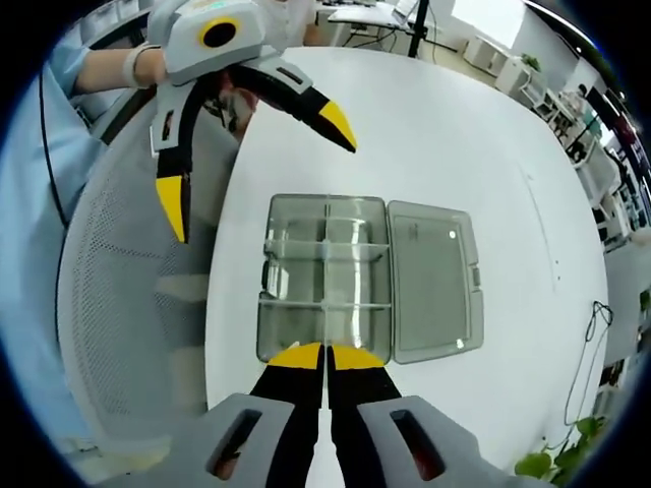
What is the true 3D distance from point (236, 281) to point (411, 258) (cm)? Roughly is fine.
Somewhere around 19 centimeters.
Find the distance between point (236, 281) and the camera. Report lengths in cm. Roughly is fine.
23 centimeters or so.
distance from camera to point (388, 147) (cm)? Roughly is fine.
Somewhere near 30 centimeters.
